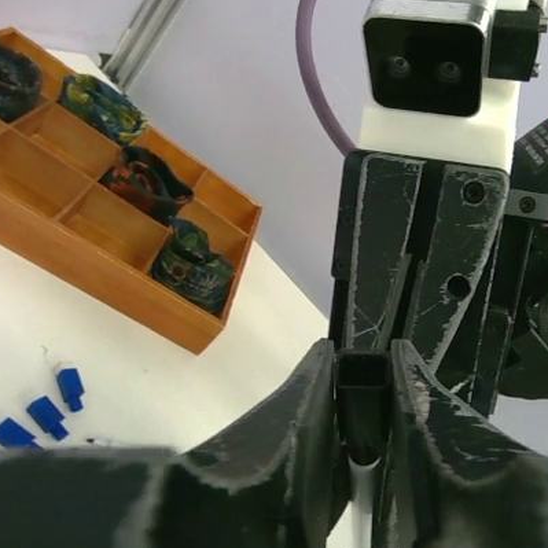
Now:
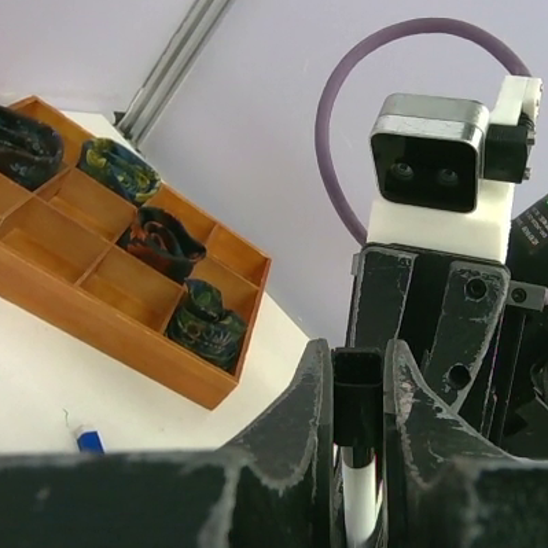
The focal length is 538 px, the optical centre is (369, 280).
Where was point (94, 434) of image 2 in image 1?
[73, 371]
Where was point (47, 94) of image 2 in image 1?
[27, 28]
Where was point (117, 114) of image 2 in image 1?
[103, 56]
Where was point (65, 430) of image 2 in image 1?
[43, 366]
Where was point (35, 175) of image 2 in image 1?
[11, 106]
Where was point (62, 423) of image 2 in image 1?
[40, 359]
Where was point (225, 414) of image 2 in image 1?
[212, 359]
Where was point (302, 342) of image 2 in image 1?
[293, 293]
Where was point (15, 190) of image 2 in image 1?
out of view
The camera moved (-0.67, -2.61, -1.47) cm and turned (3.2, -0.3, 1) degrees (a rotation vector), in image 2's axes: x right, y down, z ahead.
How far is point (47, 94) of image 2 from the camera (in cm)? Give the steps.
Match in image 1: (27, 28)
Lens distortion: too large to triangulate
Estimated depth ≈ 69.7 cm
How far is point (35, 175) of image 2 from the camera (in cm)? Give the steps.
Match in image 1: (11, 106)
Lens distortion: too large to triangulate
Estimated depth ≈ 51.3 cm
